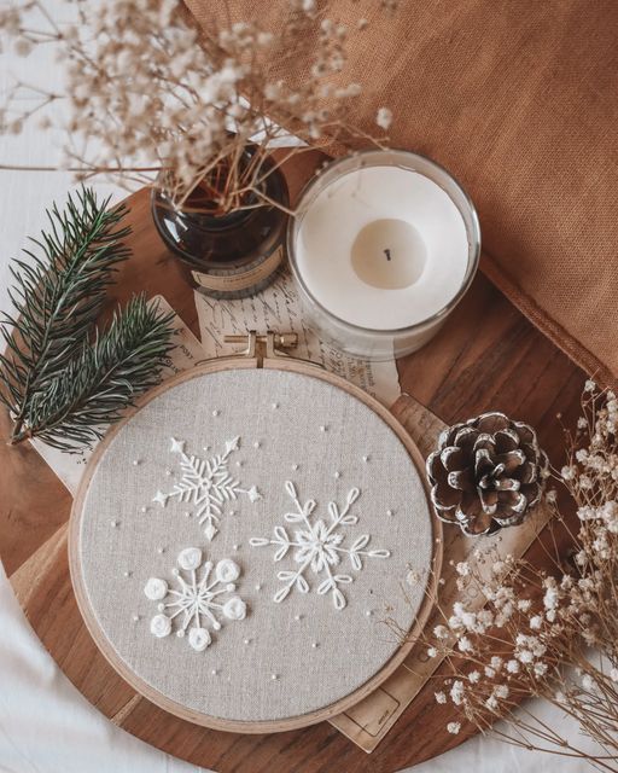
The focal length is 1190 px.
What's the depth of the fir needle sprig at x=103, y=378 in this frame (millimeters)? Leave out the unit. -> 538
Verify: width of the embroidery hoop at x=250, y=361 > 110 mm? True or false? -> true
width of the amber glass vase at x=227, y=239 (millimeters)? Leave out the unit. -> 62
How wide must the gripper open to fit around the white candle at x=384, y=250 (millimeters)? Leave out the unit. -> 84
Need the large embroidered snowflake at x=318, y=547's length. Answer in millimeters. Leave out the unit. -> 64
